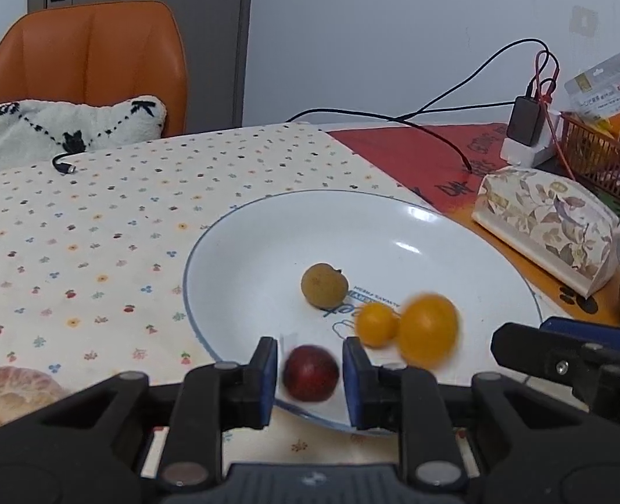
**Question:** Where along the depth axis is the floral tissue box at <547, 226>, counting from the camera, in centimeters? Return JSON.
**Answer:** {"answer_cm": 33.3}

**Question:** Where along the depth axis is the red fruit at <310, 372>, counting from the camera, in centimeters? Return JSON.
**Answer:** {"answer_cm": 14.0}

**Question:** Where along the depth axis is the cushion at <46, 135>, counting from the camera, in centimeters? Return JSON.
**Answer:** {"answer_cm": 67.4}

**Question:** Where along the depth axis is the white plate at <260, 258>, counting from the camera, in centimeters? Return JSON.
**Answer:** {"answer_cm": 28.4}

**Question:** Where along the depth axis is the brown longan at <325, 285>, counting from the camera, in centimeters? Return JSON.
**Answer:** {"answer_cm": 25.9}

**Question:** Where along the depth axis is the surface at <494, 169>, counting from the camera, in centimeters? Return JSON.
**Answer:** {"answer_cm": 54.9}

